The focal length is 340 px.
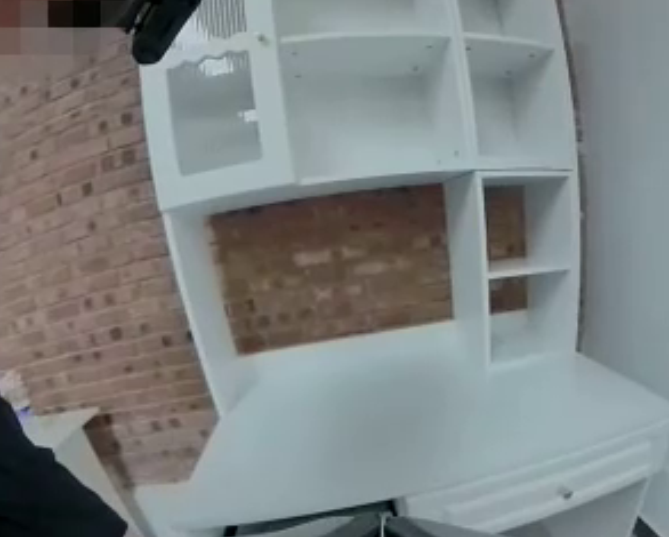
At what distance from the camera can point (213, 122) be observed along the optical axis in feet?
2.398

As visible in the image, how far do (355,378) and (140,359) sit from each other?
738 millimetres

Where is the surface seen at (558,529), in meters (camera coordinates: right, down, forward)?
(0.693, 0.794, 0.741)

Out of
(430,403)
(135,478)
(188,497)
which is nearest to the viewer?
(188,497)

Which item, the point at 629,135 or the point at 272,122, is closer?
the point at 272,122

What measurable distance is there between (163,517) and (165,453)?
35.6 centimetres

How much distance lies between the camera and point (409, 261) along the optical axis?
1.093 meters

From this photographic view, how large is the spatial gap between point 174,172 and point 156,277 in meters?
0.458

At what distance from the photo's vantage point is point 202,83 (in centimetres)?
71.8

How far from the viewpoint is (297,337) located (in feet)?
3.602

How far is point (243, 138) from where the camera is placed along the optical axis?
0.734 m

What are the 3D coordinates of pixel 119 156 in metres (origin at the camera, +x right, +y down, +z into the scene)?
(-0.663, -0.364, 1.021)

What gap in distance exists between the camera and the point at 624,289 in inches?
35.50

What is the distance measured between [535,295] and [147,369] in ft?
4.264

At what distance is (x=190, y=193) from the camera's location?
734 millimetres

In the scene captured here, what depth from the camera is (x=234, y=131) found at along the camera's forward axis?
2.403 feet

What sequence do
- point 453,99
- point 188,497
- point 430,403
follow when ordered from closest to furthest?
point 188,497 → point 430,403 → point 453,99

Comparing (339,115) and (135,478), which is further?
(135,478)

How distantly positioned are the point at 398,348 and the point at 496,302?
1.192 ft

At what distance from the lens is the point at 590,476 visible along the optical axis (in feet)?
1.503

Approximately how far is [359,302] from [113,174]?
2.877 feet

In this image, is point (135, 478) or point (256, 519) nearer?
point (256, 519)

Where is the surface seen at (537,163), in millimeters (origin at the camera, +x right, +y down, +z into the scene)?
(486, -278, 769)
